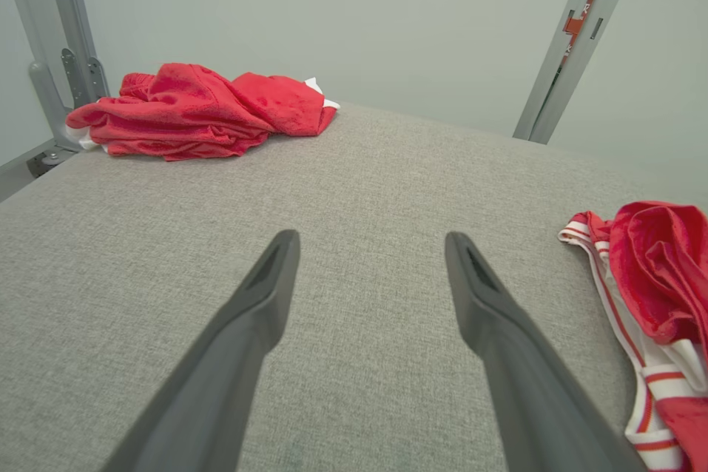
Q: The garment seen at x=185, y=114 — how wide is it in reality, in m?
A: 0.076
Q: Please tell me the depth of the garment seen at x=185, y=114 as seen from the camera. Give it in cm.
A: 27.6
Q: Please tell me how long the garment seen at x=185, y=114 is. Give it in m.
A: 0.242
